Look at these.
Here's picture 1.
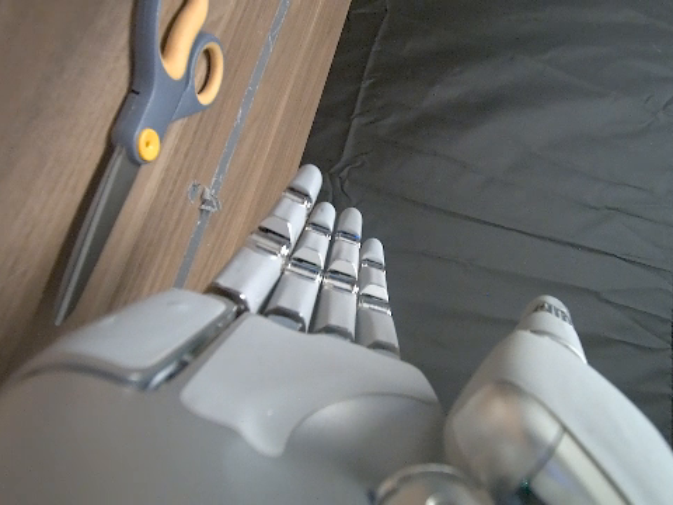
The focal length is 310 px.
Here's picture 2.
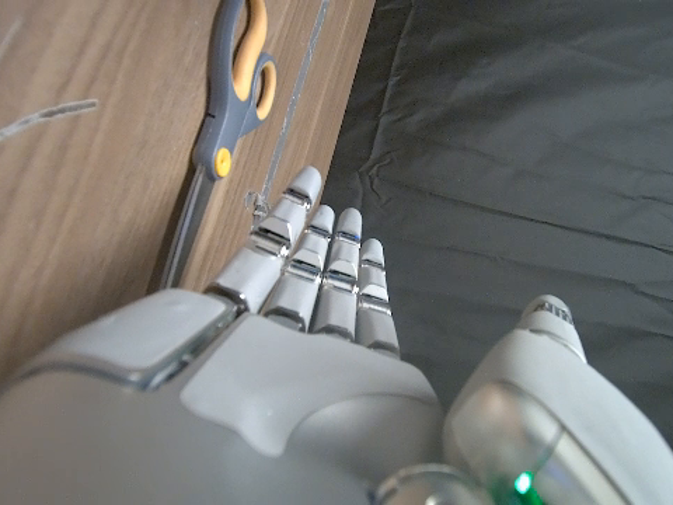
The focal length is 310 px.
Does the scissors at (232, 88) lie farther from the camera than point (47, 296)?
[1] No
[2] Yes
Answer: [2]
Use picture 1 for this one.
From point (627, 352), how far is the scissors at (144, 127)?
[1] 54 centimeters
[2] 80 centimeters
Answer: [2]
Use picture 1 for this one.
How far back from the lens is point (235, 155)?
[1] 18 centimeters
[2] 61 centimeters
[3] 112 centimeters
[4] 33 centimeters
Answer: [4]
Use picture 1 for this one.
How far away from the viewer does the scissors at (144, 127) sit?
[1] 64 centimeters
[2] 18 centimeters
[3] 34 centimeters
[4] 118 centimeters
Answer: [2]
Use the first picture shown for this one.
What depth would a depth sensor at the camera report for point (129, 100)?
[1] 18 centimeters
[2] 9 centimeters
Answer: [1]
